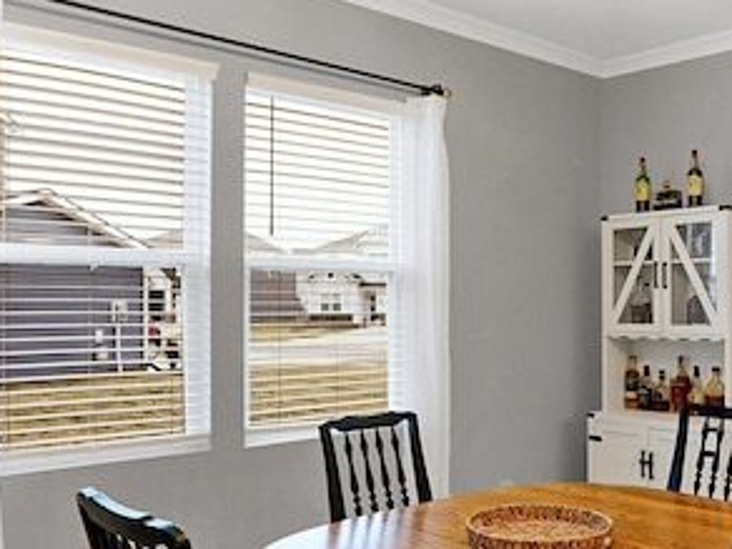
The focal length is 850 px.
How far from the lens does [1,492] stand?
287cm

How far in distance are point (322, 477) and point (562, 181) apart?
209 cm

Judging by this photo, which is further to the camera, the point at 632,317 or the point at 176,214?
the point at 632,317

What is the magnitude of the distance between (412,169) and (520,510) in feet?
6.37

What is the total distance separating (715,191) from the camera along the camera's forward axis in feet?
14.0

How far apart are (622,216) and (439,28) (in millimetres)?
1351

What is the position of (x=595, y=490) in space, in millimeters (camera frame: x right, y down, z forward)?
(744, 699, 2662)

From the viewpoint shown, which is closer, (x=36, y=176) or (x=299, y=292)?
(x=36, y=176)

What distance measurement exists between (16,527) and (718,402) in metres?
3.10

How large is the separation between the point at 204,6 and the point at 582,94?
2249mm

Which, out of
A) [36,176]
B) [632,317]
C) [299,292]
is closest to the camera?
[36,176]

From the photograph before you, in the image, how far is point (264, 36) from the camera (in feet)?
11.5

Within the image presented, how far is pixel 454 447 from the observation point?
13.1 ft

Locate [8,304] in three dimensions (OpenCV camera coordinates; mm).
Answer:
(-1156, 106, 2965)

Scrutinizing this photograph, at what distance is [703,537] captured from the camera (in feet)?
6.70

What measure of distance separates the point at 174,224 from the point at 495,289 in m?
1.65

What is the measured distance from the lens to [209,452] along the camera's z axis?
3.31 m

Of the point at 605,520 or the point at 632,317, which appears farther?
the point at 632,317

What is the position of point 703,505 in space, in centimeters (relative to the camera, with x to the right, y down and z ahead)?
(99, 68, 238)

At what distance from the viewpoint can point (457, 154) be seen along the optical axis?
13.4ft

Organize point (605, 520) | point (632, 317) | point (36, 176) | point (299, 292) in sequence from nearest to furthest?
point (605, 520) < point (36, 176) < point (299, 292) < point (632, 317)

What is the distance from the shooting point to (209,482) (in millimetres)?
3303

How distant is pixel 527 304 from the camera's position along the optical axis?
435 centimetres
